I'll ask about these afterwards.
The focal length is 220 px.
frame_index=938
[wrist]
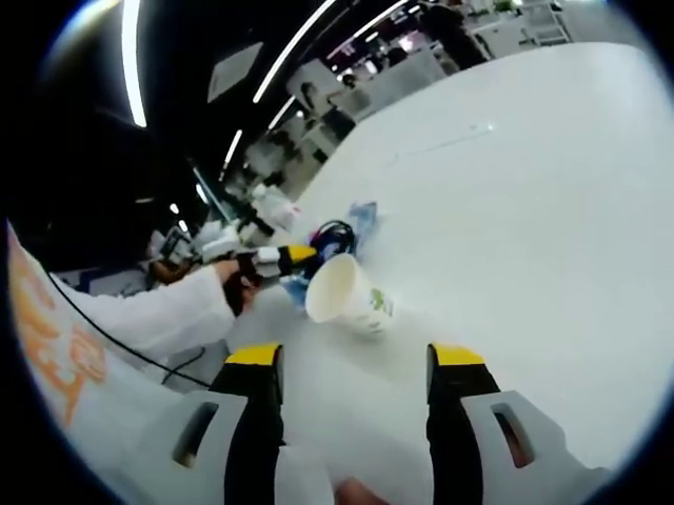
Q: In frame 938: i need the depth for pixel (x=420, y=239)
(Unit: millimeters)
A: 276
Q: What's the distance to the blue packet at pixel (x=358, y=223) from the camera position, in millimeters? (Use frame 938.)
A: 386
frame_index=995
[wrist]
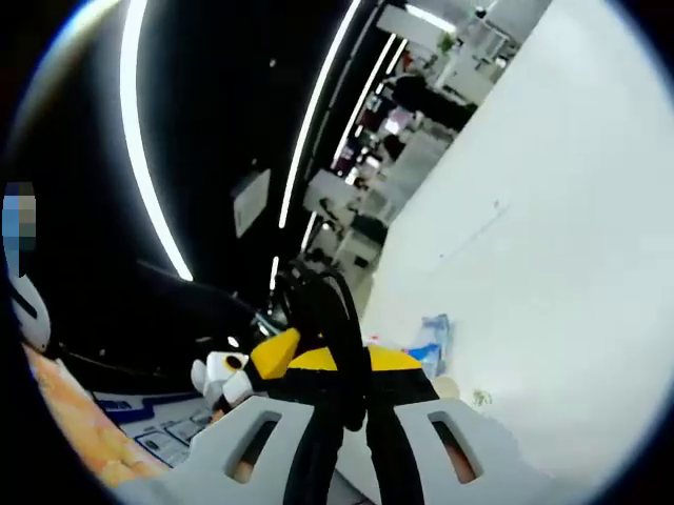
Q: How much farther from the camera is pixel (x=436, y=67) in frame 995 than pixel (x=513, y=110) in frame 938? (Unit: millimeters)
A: 2796
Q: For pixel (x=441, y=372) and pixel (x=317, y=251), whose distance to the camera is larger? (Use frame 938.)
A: pixel (x=317, y=251)
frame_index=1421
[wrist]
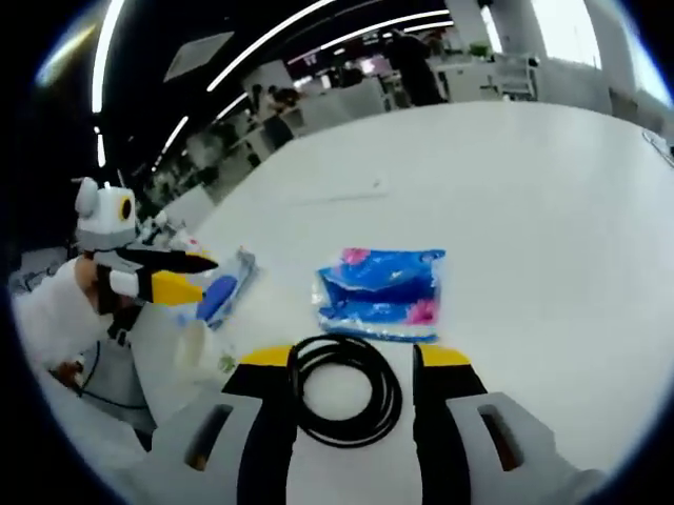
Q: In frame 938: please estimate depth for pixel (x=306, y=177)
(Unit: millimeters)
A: 4921
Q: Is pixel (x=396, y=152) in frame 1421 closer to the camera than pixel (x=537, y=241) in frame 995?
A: No
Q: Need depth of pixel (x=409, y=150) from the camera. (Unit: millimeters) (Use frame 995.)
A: 1048
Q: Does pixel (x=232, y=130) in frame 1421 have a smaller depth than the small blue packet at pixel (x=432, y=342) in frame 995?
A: No
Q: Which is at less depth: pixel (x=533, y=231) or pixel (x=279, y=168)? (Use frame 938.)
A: pixel (x=533, y=231)
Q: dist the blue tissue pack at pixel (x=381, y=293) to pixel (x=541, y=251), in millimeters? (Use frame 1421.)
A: 193
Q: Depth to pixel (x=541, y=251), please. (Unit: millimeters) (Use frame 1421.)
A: 184
